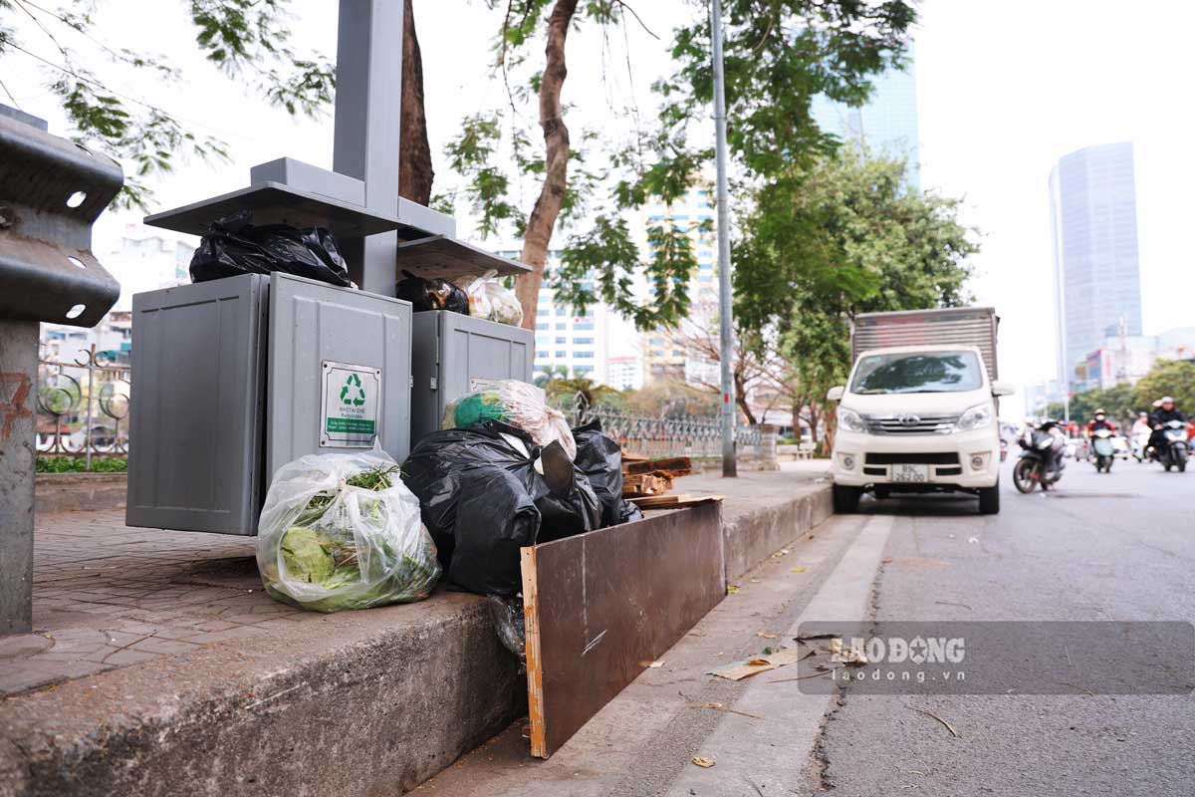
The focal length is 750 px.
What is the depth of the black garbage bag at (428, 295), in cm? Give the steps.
Endpoints: (395, 287), (469, 304)
Real span ≈ 38.2 cm
Span in pixels = √((469 - 395)² + (304 - 287)²) = 76 px
Distance = focal length × real span / span in pixels = 750 × 38.2 / 76 = 377.0 cm
